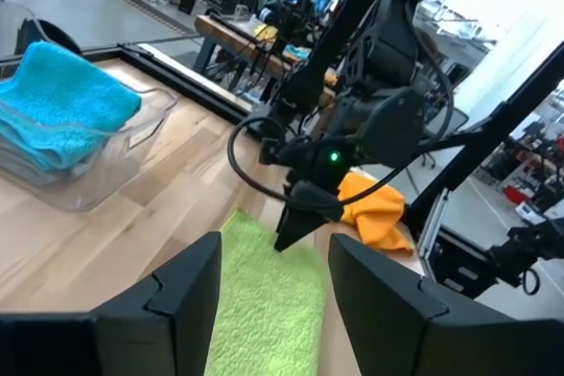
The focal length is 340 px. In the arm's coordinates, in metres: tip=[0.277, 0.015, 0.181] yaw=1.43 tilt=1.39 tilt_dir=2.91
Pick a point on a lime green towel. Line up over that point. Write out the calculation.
Lime green towel: pixel (265, 337)
Going straight down, the gripper lands: below the picture
Offset right in the picture ≈ 0.106 m
Offset up in the picture ≈ 0.128 m
Picture right, in the arm's axes = (cos(yaw), sin(yaw)) = (cos(1.43), sin(1.43)) = (0.140, 0.990)
Picture up, in the arm's axes = (-sin(yaw), cos(yaw)) = (-0.990, 0.140)
Move = offset right × picture right + offset up × picture up = 0.106 × (0.140, 0.990) + 0.128 × (-0.990, 0.140) = (-0.112, 0.123) m
Goal = tip + move = (0.277, 0.015) + (-0.112, 0.123) = (0.165, 0.138) m
Distance to move = √((-0.112)² + 0.123²) = 0.166 m
Lined up to begin with (within 0.02 m)? 0.166 ≥ 0.02, so no
